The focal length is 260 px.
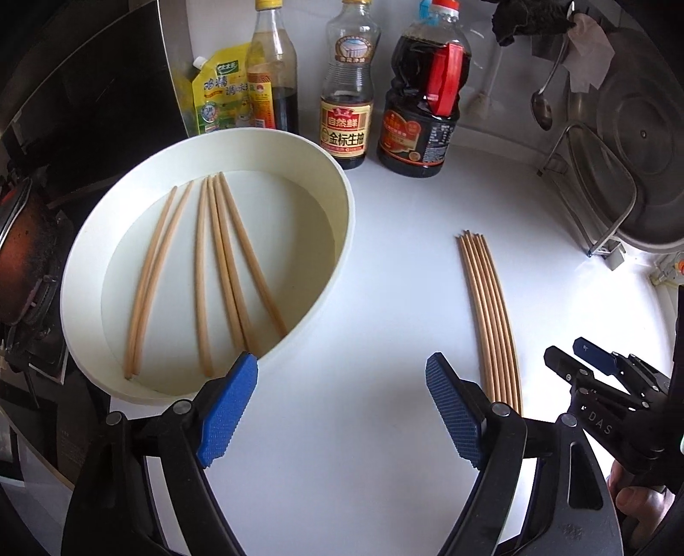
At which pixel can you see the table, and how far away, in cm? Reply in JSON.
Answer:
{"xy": [376, 299], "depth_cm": 24.2}

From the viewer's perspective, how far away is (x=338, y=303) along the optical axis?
0.24 metres

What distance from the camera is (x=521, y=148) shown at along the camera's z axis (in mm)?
390

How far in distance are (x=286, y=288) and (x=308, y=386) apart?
3.26 inches

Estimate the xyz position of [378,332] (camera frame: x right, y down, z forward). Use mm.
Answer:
(32, 41, 226)

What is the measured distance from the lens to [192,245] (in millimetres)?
231

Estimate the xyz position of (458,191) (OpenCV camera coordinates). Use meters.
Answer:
(0.168, -0.136, 0.335)

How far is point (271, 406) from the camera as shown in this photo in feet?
0.62

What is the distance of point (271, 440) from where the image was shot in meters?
0.17

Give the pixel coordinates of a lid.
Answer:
(650, 162)

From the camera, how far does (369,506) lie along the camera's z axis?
0.495 feet

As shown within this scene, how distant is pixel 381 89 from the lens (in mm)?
337

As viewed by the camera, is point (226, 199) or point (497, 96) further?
point (497, 96)

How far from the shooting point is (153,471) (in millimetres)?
142

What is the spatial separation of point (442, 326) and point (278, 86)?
329mm

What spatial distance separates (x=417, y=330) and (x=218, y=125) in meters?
0.42

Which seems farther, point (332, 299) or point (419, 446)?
point (332, 299)

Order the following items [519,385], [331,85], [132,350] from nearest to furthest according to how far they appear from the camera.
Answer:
[132,350], [519,385], [331,85]

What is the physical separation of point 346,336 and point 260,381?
0.270 feet
